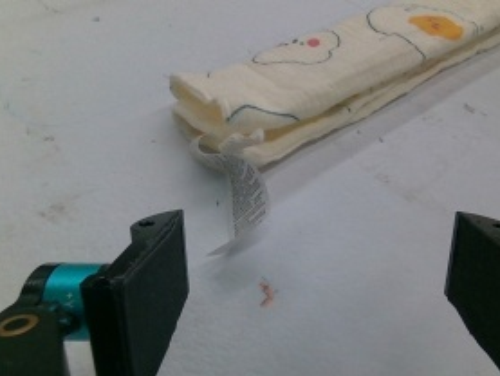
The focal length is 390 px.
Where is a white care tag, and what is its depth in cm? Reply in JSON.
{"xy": [250, 196], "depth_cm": 17.6}
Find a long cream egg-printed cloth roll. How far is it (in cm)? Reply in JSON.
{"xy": [314, 84], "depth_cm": 20.8}
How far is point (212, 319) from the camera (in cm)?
14.9
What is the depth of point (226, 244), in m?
0.17
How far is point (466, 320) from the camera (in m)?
0.09
